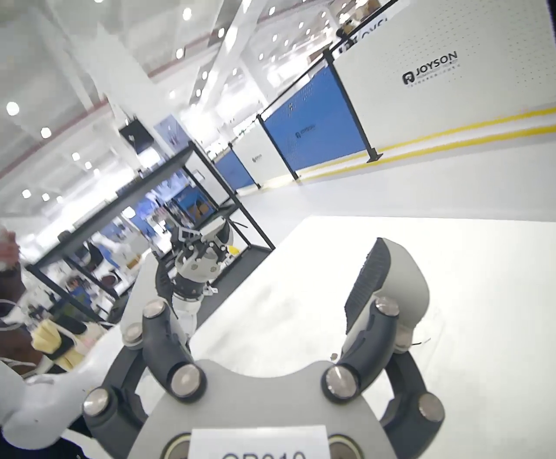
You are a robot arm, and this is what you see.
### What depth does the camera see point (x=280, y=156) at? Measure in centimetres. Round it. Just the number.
304

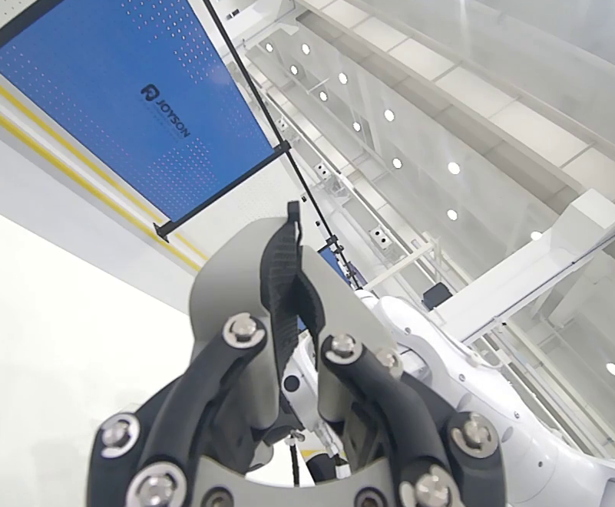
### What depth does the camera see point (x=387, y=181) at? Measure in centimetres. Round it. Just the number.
615

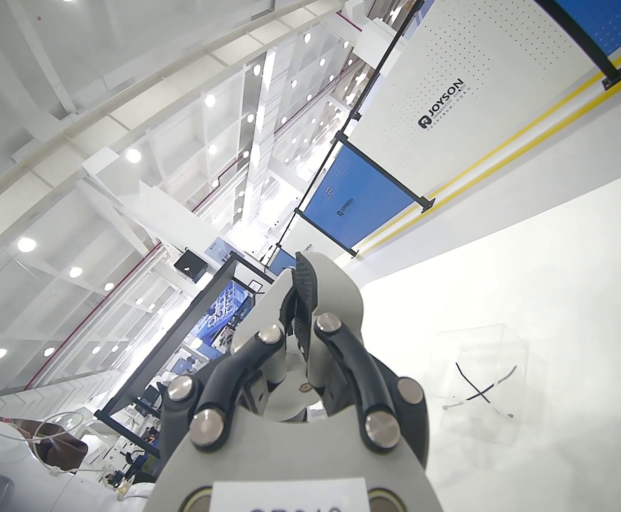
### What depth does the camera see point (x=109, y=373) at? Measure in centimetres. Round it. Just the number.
425

